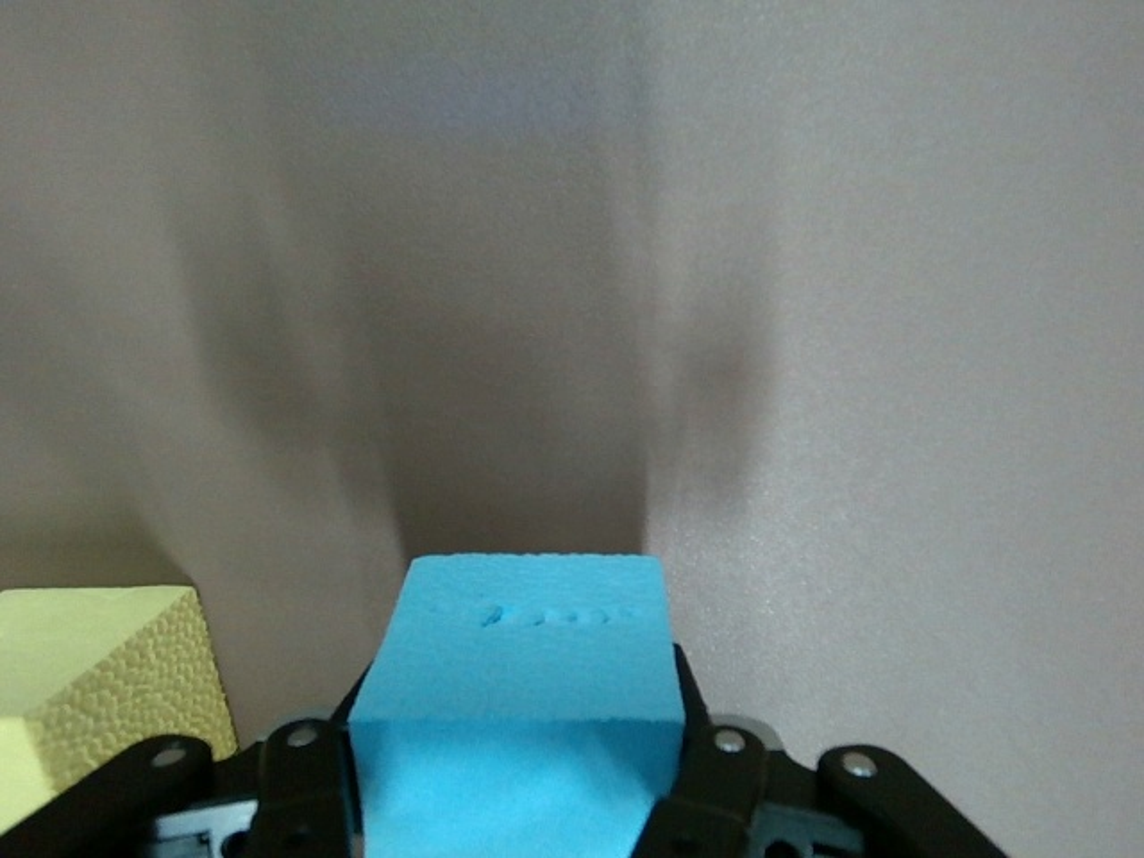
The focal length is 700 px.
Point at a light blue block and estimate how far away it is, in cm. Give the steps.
Pixel: (519, 714)
Edges: (354, 706), (681, 706)
Size in pixels = 681 - 354 = 327 px
True size: about 5.6 cm
Depth = focal length * true size / size in pixels = 700 * 5.6 / 327 = 12.0 cm
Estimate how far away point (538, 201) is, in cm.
16.3
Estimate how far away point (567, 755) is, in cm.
11.8
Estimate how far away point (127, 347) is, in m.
0.183
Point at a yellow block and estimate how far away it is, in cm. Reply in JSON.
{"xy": [109, 669], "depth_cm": 17.1}
